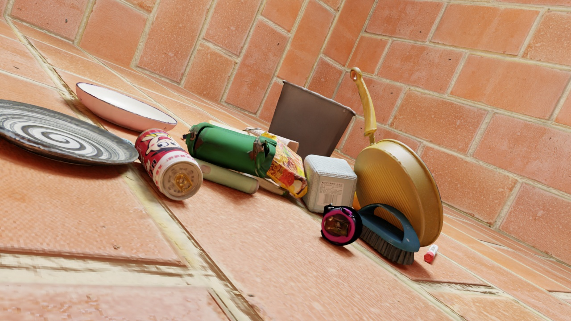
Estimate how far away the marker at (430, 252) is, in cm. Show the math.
Opposite edges: (435, 244), (426, 262)
Real span parallel to the image plane ≈ 3.9 cm
Span in the image = √((435 - 426)² + (262 - 244)²) = 20 px
Focal length ≈ 410 px
Distance from the camera = focal length · real span / span in the image = 410 · 3.9 / 20 = 80.0 cm
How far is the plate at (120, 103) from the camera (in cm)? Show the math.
Opposite edges: (75, 86), (176, 125)
Real span parallel to the image plane ≈ 20.6 cm
Span in the image = √((176 - 75)² + (125 - 86)²) = 108 px
Distance from the camera = focal length · real span / span in the image = 410 · 20.6 / 108 = 78.2 cm
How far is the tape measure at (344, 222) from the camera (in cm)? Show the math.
Opposite edges: (321, 225), (362, 225)
Real span parallel to the image plane ≈ 5.9 cm
Span in the image = 362 - 321 = 41 px
Distance from the camera = focal length · real span / span in the image = 410 · 5.9 / 41 = 59.0 cm
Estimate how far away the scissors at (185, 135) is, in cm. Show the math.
Opposite edges: (182, 139), (243, 133)
Real span parallel to the image plane ≈ 12.9 cm
Span in the image = √((243 - 182)² + (139 - 133)²) = 61 px
Distance from the camera = focal length · real span / span in the image = 410 · 12.9 / 61 = 86.7 cm
